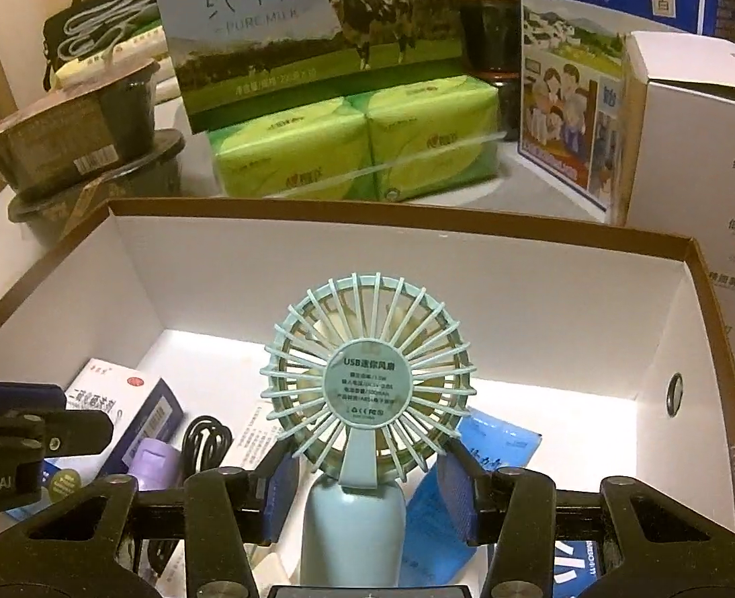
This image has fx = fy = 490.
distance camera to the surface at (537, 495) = 8.2 centimeters.
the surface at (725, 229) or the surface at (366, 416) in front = The surface at (366, 416).
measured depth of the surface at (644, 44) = 23.2 centimeters.
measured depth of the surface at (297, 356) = 13.8 centimeters.
